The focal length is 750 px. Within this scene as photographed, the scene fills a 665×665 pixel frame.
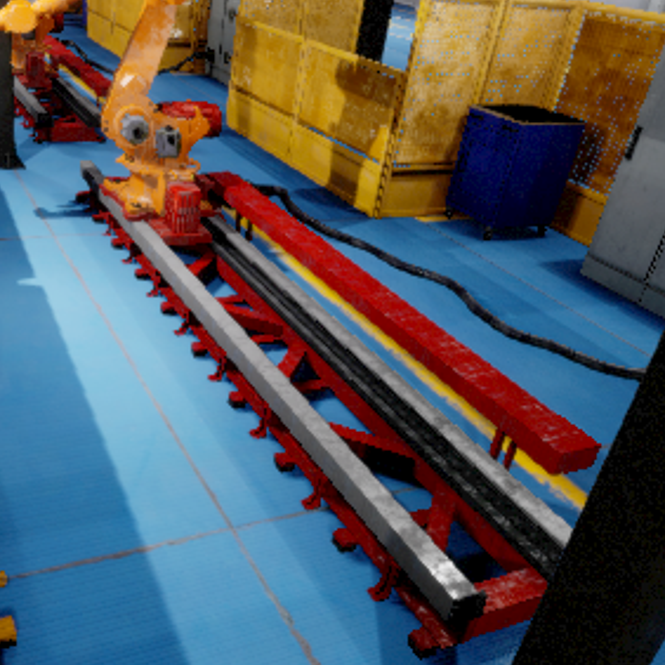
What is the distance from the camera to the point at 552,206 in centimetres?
854

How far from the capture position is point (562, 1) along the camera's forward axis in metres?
8.37

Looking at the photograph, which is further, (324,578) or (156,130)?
(156,130)

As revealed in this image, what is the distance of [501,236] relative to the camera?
8.54 metres

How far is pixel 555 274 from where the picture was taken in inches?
306

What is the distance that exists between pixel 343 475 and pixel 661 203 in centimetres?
468

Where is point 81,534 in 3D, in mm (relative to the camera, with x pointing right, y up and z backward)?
(-1227, -985, -3478)

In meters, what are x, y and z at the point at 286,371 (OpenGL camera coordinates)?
(-0.32, -0.26, -4.88)

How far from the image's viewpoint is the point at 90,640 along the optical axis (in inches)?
117

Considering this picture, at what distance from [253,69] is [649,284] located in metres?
5.95

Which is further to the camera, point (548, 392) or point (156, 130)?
point (156, 130)

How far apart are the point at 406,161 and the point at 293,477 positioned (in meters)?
4.99

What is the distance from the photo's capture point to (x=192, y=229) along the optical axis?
612cm

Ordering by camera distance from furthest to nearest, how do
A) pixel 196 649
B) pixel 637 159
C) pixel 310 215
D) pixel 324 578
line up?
pixel 310 215
pixel 637 159
pixel 324 578
pixel 196 649

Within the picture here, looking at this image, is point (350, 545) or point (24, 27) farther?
point (24, 27)

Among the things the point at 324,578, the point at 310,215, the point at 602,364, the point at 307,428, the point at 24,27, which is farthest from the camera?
the point at 310,215

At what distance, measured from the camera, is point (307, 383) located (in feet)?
16.4

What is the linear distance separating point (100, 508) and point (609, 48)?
7.10 metres

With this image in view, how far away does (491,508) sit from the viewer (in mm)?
3808

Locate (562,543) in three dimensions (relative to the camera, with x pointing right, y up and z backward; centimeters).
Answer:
(100, -95, -355)

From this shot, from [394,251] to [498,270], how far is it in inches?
38.9

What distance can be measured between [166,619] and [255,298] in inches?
119

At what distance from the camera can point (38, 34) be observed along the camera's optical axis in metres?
10.7
